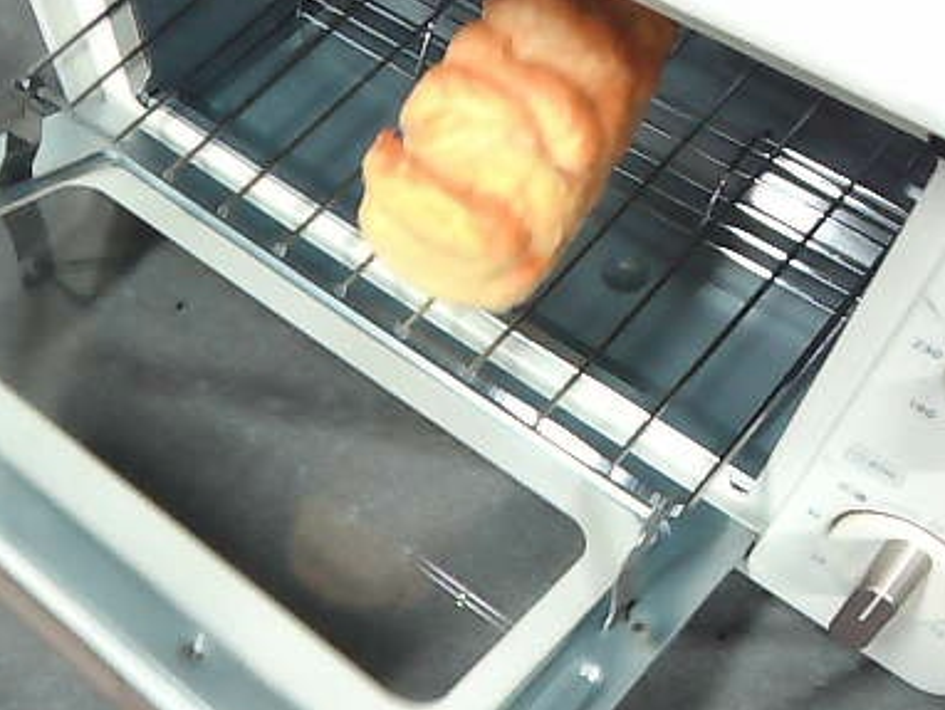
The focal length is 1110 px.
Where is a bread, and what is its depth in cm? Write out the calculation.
Pixel: (518, 124)
Opposite edges: (427, 75), (598, 192)
Apparent size = √((598 − 427)² + (192 − 75)²) = 207 px
Physical size ≈ 5.9 cm
Distance = focal length × physical size / apparent size = 1110 × 5.9 / 207 = 31.6 cm
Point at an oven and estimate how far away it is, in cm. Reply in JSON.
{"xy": [384, 533], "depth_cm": 38.3}
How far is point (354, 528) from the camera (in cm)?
38.5
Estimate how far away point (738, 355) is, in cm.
39.5
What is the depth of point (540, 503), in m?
0.383
